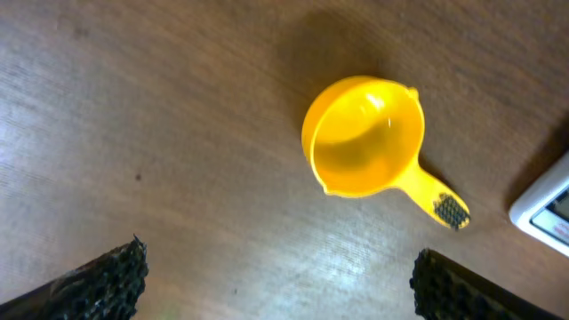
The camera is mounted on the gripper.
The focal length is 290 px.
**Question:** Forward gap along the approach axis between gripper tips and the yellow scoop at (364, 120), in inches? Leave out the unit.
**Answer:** 3.8

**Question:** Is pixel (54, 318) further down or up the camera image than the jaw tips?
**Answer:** down

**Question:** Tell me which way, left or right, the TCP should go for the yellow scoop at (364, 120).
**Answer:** right

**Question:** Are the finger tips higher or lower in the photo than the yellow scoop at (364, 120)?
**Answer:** lower

